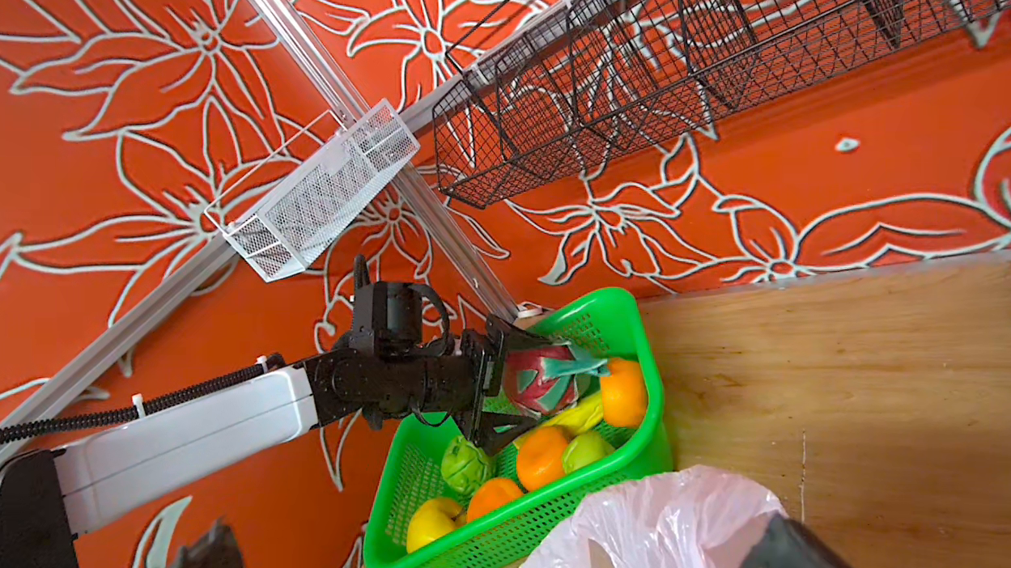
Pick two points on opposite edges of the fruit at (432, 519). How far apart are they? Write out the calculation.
Actual size ~ 6.5 cm
Edges: (406, 533), (460, 505)
Size in the image = sqrt((460 - 406)**2 + (533 - 505)**2) = 61 px
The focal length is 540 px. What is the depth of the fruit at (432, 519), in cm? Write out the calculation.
Depth = focal length * actual size / size in the image = 540 * 6.5 / 61 = 57.5 cm
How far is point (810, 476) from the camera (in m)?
0.46
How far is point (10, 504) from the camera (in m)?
0.32
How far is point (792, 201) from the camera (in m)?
0.62
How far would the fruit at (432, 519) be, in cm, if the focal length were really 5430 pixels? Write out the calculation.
Depth = focal length * actual size / size in the image = 5430 * 6.5 / 61 = 578.6 cm
